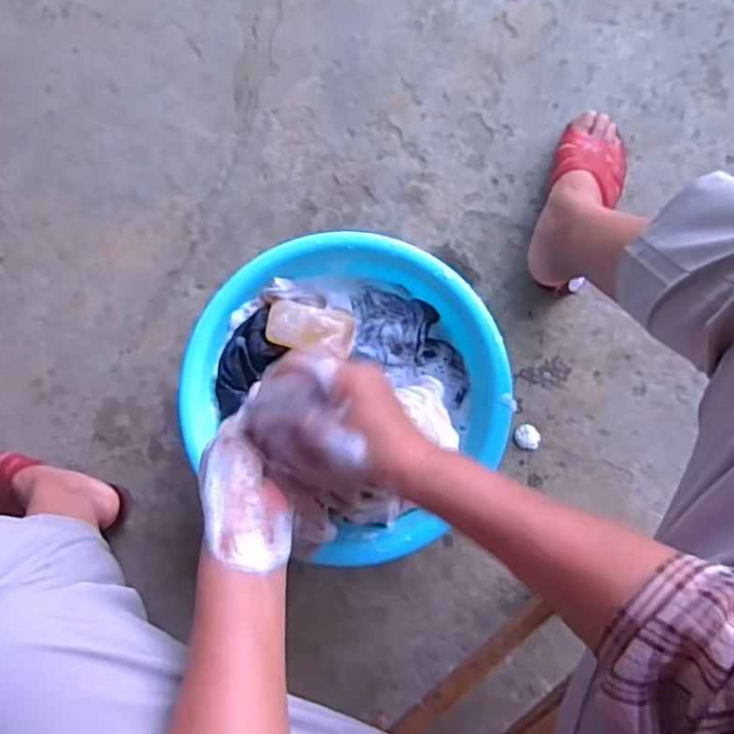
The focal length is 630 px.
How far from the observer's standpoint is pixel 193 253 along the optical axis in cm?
86.2

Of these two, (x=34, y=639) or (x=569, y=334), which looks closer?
(x=34, y=639)

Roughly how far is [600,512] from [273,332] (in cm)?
46.3

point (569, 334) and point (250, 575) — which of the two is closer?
point (250, 575)

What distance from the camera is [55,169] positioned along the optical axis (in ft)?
2.928

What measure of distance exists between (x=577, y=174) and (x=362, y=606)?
596 millimetres

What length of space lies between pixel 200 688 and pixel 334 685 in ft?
1.567

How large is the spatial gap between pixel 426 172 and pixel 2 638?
2.321 ft

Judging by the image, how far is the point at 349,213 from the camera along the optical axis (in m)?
0.846

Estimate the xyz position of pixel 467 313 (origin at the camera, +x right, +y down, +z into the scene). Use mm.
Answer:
(109, -59, 700)

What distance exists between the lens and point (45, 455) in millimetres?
857

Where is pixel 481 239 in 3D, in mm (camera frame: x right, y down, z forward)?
(149, -168, 837)

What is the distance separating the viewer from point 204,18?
0.899 m

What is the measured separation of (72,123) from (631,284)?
798 millimetres

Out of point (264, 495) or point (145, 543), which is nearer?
point (264, 495)

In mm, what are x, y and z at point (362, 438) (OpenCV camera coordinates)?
(-3, 46, 406)

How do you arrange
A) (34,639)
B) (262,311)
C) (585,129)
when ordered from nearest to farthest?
(34,639) < (262,311) < (585,129)

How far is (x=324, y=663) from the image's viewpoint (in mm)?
806

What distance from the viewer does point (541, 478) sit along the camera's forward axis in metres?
0.803

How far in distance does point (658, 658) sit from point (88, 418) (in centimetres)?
75.4

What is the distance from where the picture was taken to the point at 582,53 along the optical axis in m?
0.851

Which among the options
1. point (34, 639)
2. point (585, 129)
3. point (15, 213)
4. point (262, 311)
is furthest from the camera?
point (15, 213)

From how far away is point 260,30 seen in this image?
88.9 cm
